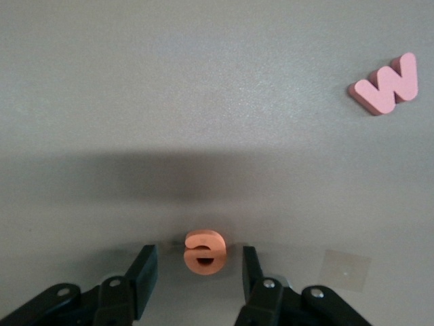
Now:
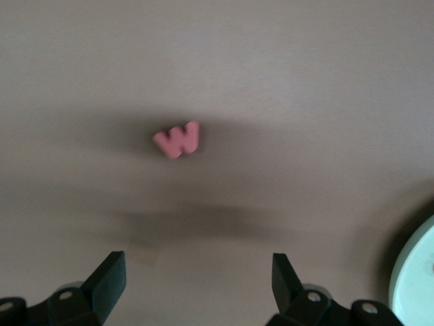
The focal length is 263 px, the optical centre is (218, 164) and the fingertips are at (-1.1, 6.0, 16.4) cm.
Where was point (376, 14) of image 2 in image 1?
out of view
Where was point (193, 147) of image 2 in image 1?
[414, 92]
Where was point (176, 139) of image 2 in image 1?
[386, 85]
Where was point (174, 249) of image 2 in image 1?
[392, 256]
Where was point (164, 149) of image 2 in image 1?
[369, 101]
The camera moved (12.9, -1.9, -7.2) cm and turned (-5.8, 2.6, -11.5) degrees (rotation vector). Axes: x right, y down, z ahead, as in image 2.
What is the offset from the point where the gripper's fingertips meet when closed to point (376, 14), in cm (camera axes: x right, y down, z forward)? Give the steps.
In image 1: out of view, so can't triangulate
Estimated depth: about 20.5 cm
Right of the camera = (x - centre x) * depth / focal length = (376 - 218) * 20.5 / 263 = 12.3 cm
Down from the camera = (y - centre y) * depth / focal length = (14 - 164) * 20.5 / 263 = -11.7 cm
Offset = (right, down, depth) - fingertips = (12.3, -11.7, 20.5) - (-1.1, 6.0, 16.4) = (13.4, -17.7, 4.1) cm
Is that point where the fingertips would close? no
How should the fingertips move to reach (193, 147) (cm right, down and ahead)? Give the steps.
In image 1: (414, 92)
Lens distortion: small
With the camera's turn undone = (414, 92) rotated by (5.8, -2.6, 11.5) degrees = (413, 105)
Shift in x = 413 - 193 = 220 px
Pixels from centre = 413 - 218 = 195 px
Depth = (focal length * move right - pixels from centre * move ahead) / shift = (263 * 12.9 - 195 * (-7.2)) / 220 = (3392.7 - (-1404)) / 220 = 4796.7 / 220 = 21.8 cm
Right of the camera = (x - centre x) * depth / focal length = (193 - 218) * 21.8 / 263 = -2.1 cm
Down from the camera = (y - centre y) * depth / focal length = (147 - 164) * 21.8 / 263 = -1.4 cm
Offset = (right, down, depth) - fingertips = (-2.1, -1.4, 21.8) - (-1.1, 6.0, 16.4) = (-1.0, -7.4, 5.4) cm
Is that point where the fingertips would close? no
